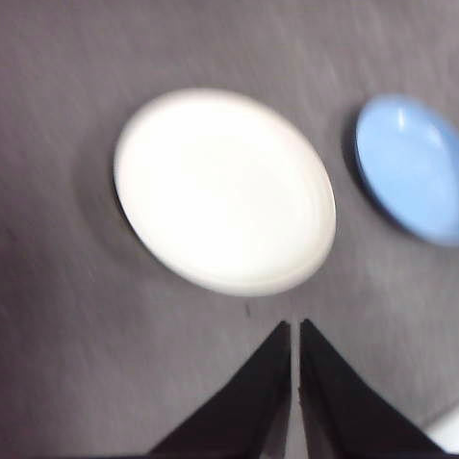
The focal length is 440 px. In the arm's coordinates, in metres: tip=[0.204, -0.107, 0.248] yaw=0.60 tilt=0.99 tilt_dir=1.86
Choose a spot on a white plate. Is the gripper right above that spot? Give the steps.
White plate: pixel (222, 190)
Spot straight below the gripper: (157, 435)
Offset right in the image ~ 0.023 m
Offset up in the image ~ 0.206 m
Image right, in the arm's axes = (cos(yaw), sin(yaw)) = (cos(0.60), sin(0.60)) = (0.825, 0.565)
Image up, in the arm's axes = (-sin(yaw), cos(yaw)) = (-0.565, 0.825)
Move = offset right * image right + offset up * image up = 0.023 * (0.825, 0.565) + 0.206 * (-0.565, 0.825) = (-0.097, 0.183) m
Goal = tip + move = (0.204, -0.107) + (-0.097, 0.183) = (0.107, 0.076) m
Distance to move = sqrt((-0.097)**2 + 0.183**2) = 0.207 m
Lined up (within 0.02 m)? 0.207 >= 0.02, so no
